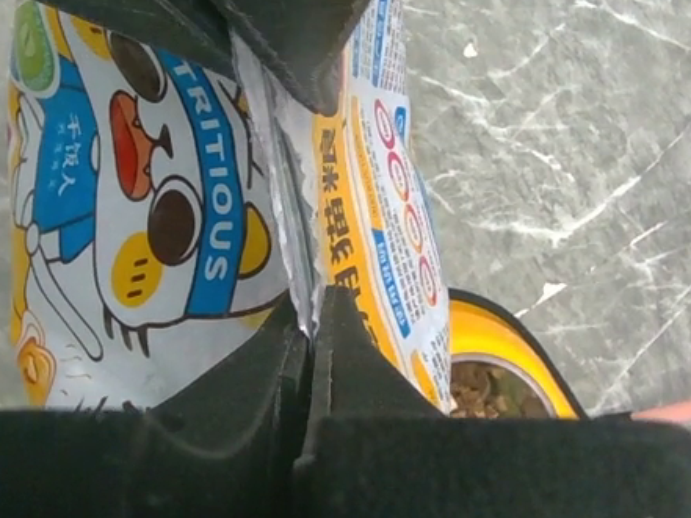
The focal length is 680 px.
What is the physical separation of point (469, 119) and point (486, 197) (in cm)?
5.5

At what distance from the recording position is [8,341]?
1.140 feet

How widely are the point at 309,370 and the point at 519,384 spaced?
13.48 inches

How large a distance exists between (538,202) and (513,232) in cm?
3.1

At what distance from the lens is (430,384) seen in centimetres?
19.3

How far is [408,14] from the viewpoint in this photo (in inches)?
17.61

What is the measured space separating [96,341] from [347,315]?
4.84 inches

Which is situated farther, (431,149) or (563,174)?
(563,174)

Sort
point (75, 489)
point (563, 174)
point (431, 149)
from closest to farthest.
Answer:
1. point (75, 489)
2. point (431, 149)
3. point (563, 174)

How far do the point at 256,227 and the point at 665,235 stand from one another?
452mm

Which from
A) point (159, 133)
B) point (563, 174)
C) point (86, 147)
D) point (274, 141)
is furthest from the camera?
point (563, 174)

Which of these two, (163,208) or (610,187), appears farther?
(610,187)

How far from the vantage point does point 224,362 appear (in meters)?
0.10

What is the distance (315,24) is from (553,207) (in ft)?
1.41

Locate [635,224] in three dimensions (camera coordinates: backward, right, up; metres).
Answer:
(-0.517, 0.221, 0.027)

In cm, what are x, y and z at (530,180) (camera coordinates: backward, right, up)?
(-48.0, 13.1, 5.6)

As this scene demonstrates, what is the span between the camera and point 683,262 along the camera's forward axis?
0.54 metres

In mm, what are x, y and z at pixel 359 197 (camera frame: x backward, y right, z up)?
(-166, 3, 15)

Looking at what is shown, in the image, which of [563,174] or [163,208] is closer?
[163,208]

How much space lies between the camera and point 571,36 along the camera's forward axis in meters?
0.50

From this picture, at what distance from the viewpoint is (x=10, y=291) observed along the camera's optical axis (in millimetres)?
349

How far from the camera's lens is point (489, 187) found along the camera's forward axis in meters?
0.47

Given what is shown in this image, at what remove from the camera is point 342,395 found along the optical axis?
0.281 ft
